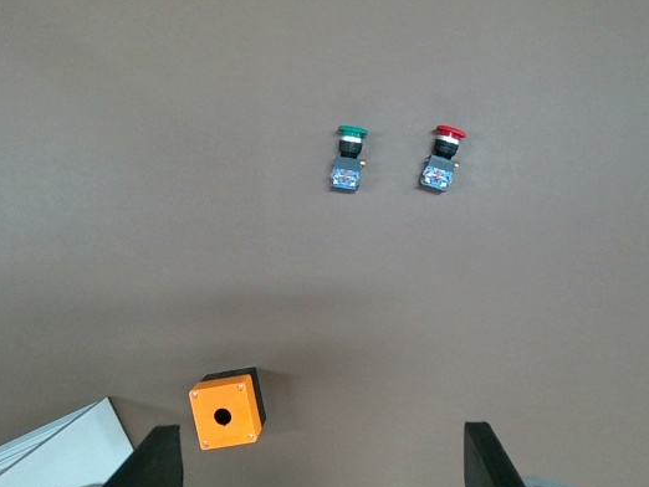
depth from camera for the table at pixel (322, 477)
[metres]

0.660 metres.

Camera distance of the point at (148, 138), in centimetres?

64.7 centimetres.

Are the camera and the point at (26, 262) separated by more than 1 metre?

No.

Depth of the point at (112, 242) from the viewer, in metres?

0.662 metres.

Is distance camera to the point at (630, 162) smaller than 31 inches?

Yes.

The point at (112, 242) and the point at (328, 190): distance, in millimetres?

299 millimetres.

